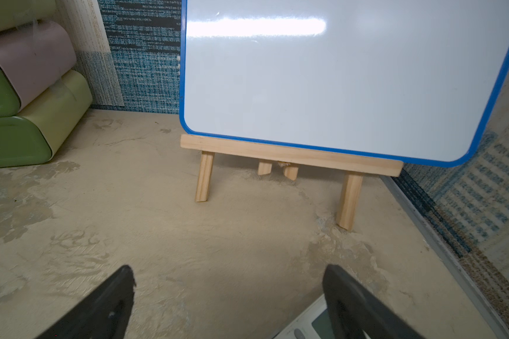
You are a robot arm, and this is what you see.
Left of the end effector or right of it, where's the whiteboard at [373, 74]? Right.
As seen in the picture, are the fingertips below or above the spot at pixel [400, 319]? Above.
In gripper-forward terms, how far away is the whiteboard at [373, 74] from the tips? Around 14.3 centimeters.
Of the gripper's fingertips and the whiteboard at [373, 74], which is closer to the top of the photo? The whiteboard at [373, 74].
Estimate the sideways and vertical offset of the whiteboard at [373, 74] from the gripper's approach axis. Right: 13.4 centimeters; up: 7.6 centimeters.
